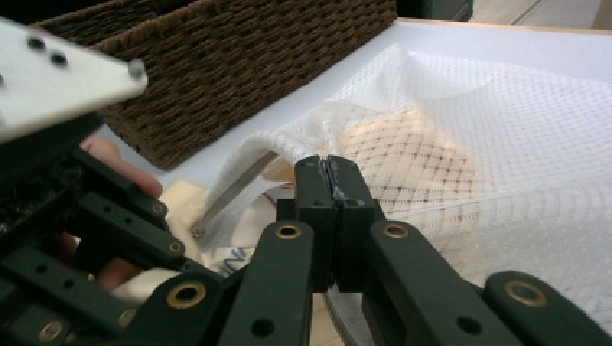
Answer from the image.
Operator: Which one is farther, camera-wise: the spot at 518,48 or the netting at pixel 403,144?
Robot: the spot at 518,48
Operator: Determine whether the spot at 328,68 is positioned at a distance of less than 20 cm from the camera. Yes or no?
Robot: no
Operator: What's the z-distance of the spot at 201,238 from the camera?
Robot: about 21.6 cm
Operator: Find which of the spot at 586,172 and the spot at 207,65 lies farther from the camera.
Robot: the spot at 207,65
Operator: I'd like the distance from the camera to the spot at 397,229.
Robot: about 7.4 cm
